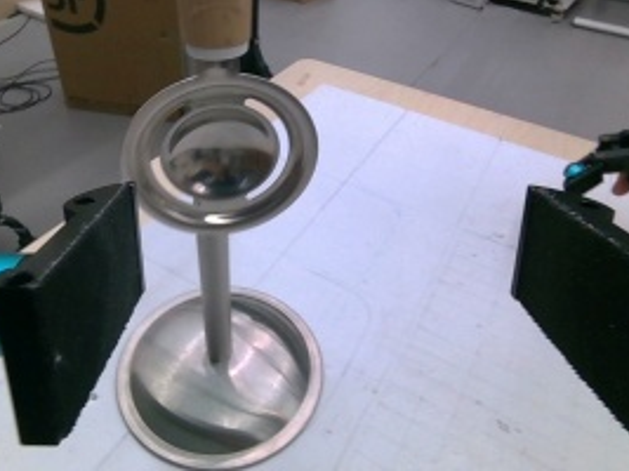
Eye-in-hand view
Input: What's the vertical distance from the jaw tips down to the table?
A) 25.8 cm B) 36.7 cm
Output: A)
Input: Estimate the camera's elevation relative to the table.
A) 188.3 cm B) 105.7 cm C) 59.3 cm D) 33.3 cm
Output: D)
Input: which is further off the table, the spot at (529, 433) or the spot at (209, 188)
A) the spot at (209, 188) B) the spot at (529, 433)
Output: A)
